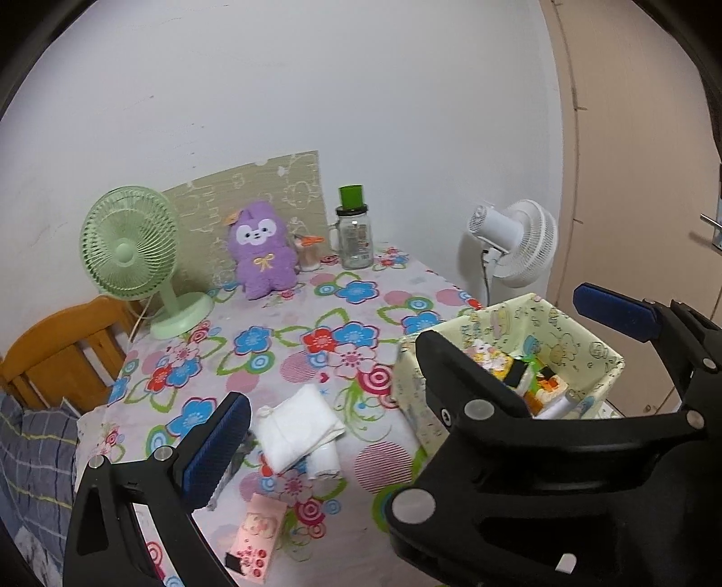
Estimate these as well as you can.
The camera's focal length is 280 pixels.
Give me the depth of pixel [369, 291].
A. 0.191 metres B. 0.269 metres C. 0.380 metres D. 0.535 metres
D
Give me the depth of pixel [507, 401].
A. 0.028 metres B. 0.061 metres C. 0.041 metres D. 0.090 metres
B
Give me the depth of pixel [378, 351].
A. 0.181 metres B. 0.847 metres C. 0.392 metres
C
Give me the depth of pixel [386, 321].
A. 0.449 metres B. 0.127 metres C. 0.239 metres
A
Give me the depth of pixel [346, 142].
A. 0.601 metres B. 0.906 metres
A
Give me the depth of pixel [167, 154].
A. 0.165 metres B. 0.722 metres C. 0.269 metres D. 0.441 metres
D
